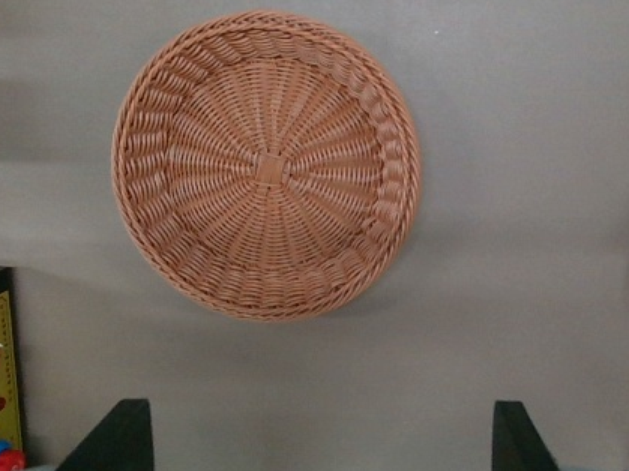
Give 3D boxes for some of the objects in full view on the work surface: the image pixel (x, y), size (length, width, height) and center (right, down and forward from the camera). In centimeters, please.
- round wicker basket: [266, 165], [28.4, 28.1, 5.4], [-4.3, -6.3, 57.9] cm

